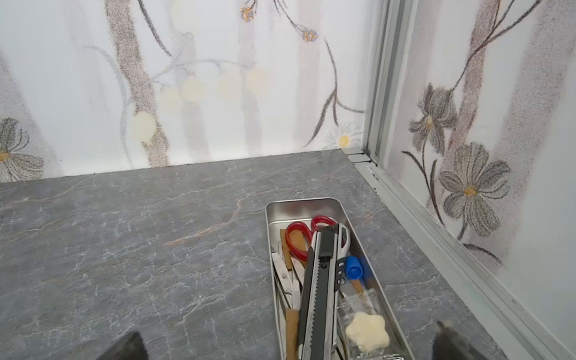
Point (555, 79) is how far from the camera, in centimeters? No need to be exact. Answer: 26
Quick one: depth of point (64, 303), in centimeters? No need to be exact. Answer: 26
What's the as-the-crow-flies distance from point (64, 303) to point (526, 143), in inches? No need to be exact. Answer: 18
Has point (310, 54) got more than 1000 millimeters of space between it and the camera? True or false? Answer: false
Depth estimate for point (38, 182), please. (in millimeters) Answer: 421
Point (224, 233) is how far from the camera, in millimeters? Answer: 332
